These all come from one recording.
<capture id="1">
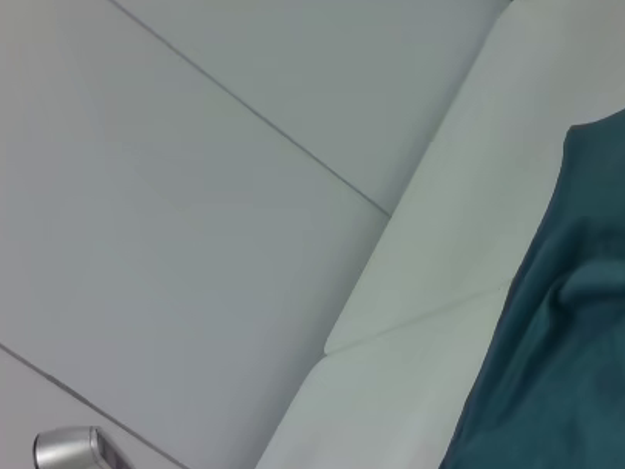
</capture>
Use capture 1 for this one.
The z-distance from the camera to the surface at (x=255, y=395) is 1.02 m.
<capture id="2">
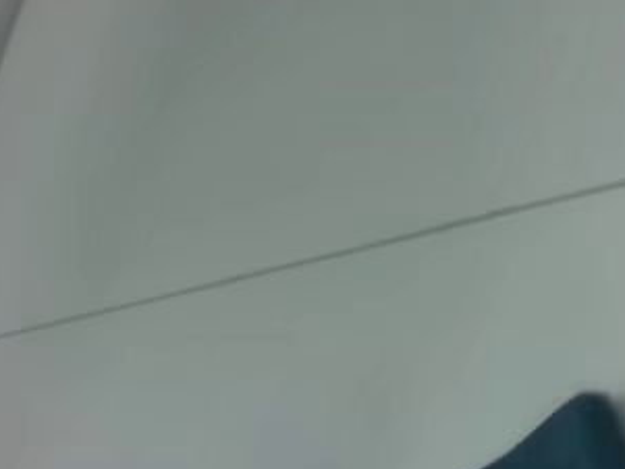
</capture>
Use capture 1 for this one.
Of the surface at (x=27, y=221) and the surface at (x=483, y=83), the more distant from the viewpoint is the surface at (x=483, y=83).
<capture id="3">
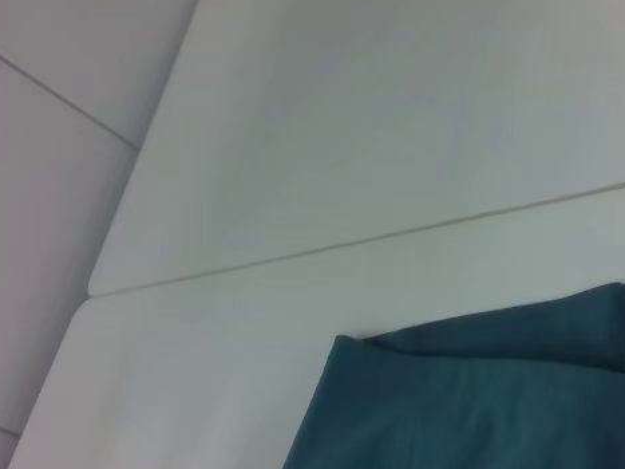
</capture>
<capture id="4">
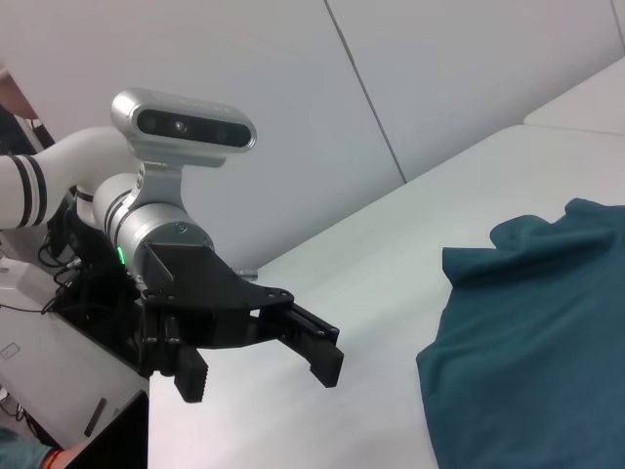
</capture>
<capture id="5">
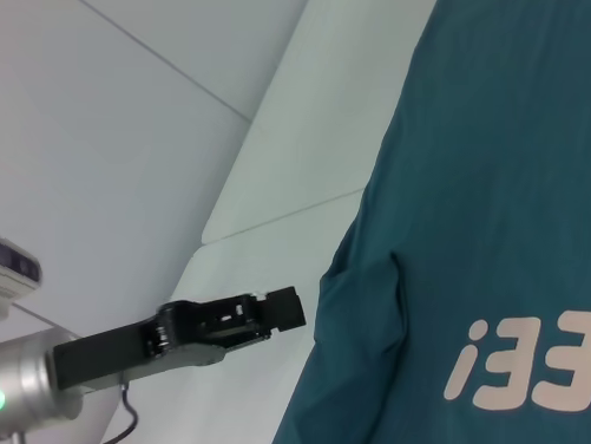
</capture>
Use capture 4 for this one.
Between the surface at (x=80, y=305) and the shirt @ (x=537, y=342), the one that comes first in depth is the shirt @ (x=537, y=342).
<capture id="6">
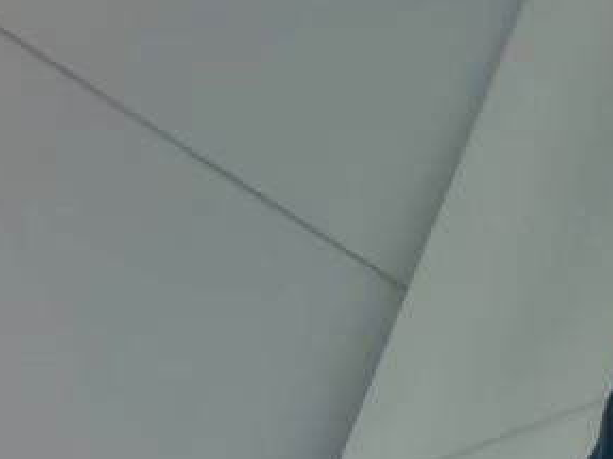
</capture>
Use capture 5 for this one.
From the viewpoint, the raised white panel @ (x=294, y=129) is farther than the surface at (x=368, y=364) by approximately 0.39 m.
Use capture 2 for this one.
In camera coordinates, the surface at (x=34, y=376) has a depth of 0.79 m.
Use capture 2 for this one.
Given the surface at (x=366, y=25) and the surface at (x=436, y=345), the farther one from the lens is the surface at (x=366, y=25).
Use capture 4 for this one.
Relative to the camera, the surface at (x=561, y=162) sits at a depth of 0.67 m.
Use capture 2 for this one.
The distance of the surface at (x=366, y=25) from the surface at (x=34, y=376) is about 0.30 m.
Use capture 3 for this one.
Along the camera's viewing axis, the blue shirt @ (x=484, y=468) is 0.44 m out.
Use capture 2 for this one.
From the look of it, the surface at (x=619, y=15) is 0.55 m from the camera.
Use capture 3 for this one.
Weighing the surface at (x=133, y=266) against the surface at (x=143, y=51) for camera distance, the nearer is the surface at (x=133, y=266).
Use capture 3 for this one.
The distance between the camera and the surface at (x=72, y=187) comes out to 1.05 m.
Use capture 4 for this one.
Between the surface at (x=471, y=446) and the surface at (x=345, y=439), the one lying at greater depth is the surface at (x=345, y=439).
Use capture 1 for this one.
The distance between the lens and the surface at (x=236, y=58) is 1.11 m.
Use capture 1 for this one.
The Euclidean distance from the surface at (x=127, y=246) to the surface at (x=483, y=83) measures 0.48 m.
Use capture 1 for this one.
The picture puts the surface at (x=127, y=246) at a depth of 1.00 m.
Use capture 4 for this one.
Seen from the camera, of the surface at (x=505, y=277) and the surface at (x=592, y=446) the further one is the surface at (x=505, y=277).
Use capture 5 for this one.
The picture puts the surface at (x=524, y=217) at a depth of 0.45 m.
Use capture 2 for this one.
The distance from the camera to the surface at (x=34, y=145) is 0.97 m.
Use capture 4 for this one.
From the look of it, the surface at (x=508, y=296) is 0.48 m from the camera.
